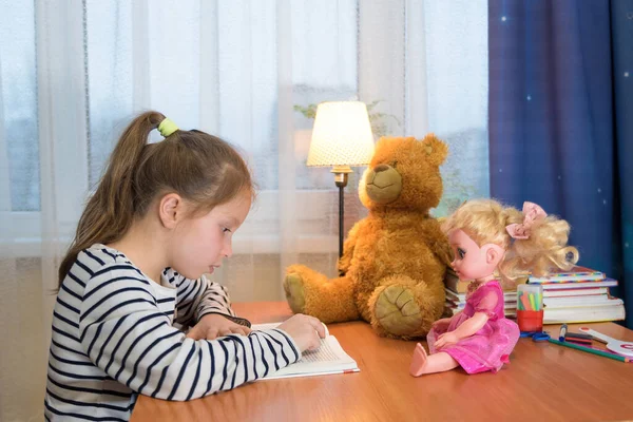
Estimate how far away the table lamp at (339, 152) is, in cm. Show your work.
Opposite edges: (365, 104), (339, 257)
Actual size parallel to the image plane ≈ 37.2 cm
Apparent size = √((365 − 339)² + (257 − 104)²) = 155 px
Focal length ≈ 630 px
Depth = focal length × actual size / apparent size = 630 × 37.2 / 155 = 151.2 cm
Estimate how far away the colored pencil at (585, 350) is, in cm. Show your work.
Opposite edges: (547, 339), (632, 360)
Actual size parallel to the image plane ≈ 15.4 cm
Apparent size = √((632 − 547)² + (360 − 339)²) = 88 px
Depth = focal length × actual size / apparent size = 630 × 15.4 / 88 = 110.2 cm
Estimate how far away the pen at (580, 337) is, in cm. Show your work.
Opposite edges: (564, 335), (593, 338)
Actual size parallel to the image plane ≈ 5.4 cm
Apparent size = √((593 − 564)² + (338 − 335)²) = 29 px
Depth = focal length × actual size / apparent size = 630 × 5.4 / 29 = 117.3 cm
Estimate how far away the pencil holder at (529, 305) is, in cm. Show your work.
Opposite edges: (530, 284), (530, 332)
Actual size parallel to the image plane ≈ 9.4 cm
Apparent size = 332 − 284 = 48 px
Depth = focal length × actual size / apparent size = 630 × 9.4 / 48 = 123.4 cm
